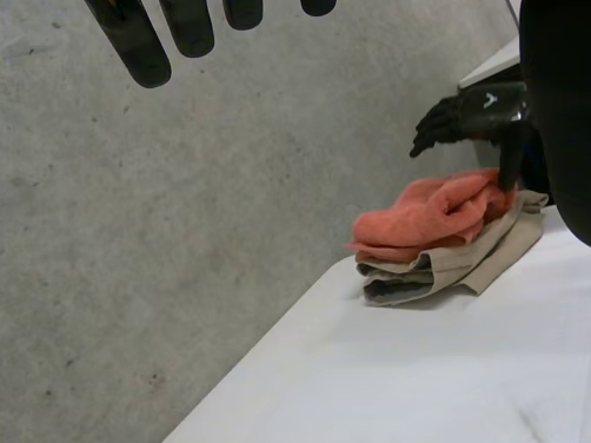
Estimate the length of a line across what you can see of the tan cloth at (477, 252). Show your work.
True size ≈ 26.4 cm
Endpoints: (367, 299), (542, 225)
Apparent size = sqrt((542 - 367)^2 + (299 - 225)^2) = 190 px
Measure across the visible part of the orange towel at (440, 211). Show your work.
True size ≈ 21.9 cm
Endpoints: (355, 239), (504, 192)
Apparent size = sqrt((504 - 355)^2 + (239 - 192)^2) = 156 px
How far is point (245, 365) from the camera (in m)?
0.732
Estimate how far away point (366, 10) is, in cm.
137.5
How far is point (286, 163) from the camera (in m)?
0.964
